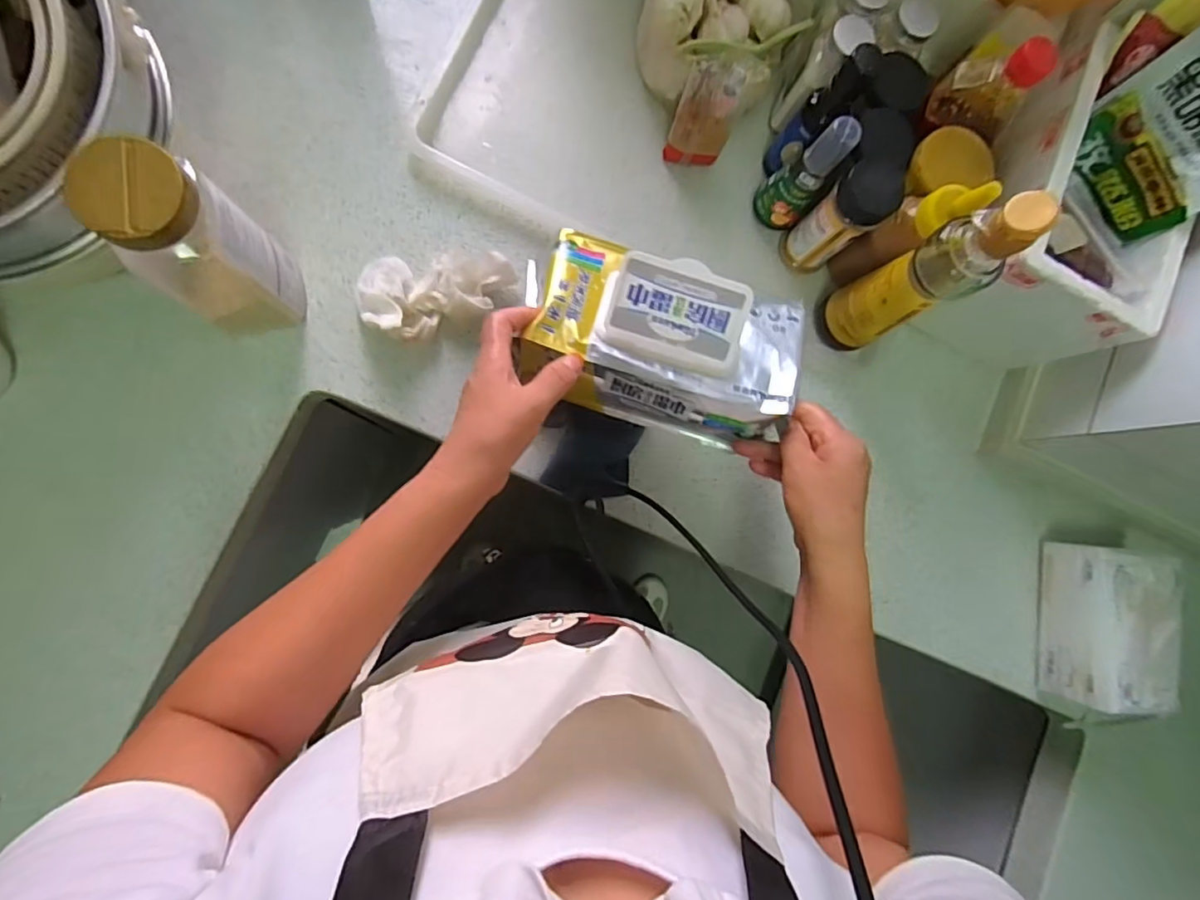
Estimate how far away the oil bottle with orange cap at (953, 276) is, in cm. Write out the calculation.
Endpoints: (821, 329), (1059, 209)
Actual size ≈ 23.5 cm
Apparent size = √((1059 - 821)² + (329 - 209)²) = 267 px
Focal length ≈ 570 px
Depth = focal length × actual size / apparent size = 570 × 23.5 / 267 = 50.2 cm
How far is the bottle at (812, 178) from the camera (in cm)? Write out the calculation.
Endpoints: (759, 221), (859, 121)
Actual size ≈ 13.6 cm
Apparent size = √((859 - 759)² + (221 - 121)²) = 141 px
Depth = focal length × actual size / apparent size = 570 × 13.6 / 141 = 55.0 cm
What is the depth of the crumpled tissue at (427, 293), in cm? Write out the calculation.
Endpoints: (356, 301), (519, 292)
Actual size ≈ 15.4 cm
Apparent size = √((519 - 356)² + (301 - 292)²) = 163 px
Depth = focal length × actual size / apparent size = 570 × 15.4 / 163 = 53.9 cm
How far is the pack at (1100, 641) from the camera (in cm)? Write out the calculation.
Endpoints: (1108, 547), (1108, 719)
Actual size ≈ 18.1 cm
Apparent size = 719 - 547 = 172 px
Depth = focal length × actual size / apparent size = 570 × 18.1 / 172 = 60.0 cm
